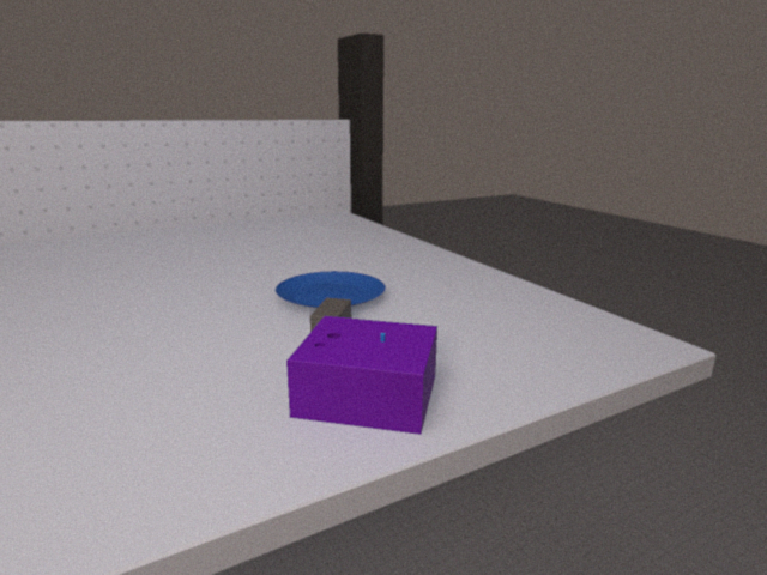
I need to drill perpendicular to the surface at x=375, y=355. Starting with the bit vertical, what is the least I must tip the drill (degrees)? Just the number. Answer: 0
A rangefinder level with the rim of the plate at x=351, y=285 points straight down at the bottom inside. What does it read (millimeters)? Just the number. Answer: 11
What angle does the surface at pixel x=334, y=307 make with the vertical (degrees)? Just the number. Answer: 89
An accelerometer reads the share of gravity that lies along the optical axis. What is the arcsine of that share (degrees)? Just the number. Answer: 19
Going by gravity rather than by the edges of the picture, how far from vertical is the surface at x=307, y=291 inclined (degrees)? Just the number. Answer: 88
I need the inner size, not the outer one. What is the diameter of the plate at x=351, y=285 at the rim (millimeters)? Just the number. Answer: 149
